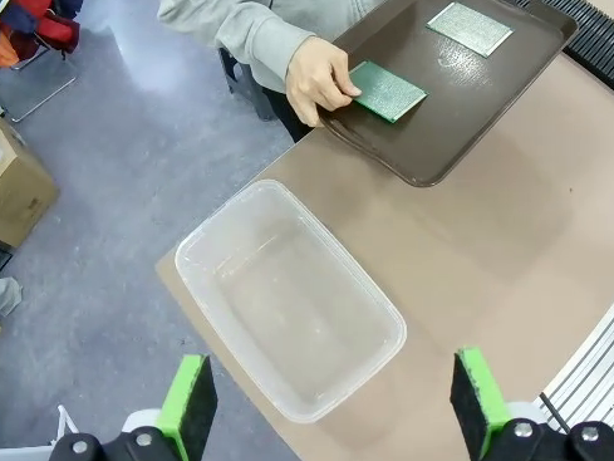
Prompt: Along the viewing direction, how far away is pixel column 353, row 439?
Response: Pixel column 353, row 439 sits about 62.9 cm away.

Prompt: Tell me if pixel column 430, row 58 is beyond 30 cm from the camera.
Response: Yep

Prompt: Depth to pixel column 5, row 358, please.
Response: Approximately 171.6 cm.

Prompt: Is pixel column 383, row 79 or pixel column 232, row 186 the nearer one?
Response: Pretty sure it's pixel column 383, row 79.

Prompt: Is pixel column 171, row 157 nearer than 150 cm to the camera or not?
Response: Nope

